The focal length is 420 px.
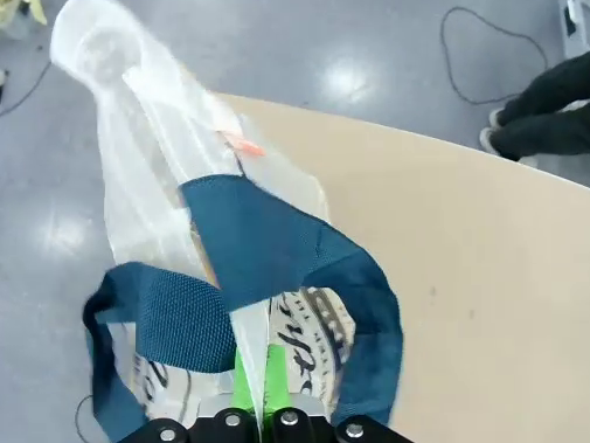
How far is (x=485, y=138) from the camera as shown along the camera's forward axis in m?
1.383

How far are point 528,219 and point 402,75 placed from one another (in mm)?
1062

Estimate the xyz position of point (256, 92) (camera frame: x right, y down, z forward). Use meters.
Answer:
(-0.124, -0.429, 1.367)

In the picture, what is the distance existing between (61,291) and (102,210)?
0.325 metres

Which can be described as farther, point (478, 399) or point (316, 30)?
point (316, 30)

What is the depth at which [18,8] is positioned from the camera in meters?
1.238

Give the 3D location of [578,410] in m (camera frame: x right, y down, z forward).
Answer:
(0.415, 0.261, 0.471)

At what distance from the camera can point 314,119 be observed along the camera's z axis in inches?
17.89

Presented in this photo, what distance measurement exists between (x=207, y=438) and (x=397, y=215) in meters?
0.394

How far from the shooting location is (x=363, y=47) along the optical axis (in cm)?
139.8

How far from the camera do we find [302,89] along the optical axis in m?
1.376

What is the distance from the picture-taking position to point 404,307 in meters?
0.456

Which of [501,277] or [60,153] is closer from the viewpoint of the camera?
[501,277]

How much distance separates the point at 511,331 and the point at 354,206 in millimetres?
252

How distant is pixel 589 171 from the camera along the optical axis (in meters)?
1.433

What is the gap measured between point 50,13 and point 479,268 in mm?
1718

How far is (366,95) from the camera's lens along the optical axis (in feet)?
4.558

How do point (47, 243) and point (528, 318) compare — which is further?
point (47, 243)

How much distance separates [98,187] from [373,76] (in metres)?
1.013

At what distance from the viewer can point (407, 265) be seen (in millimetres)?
458

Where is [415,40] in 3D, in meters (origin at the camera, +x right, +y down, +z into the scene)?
(0.441, -0.661, 1.415)
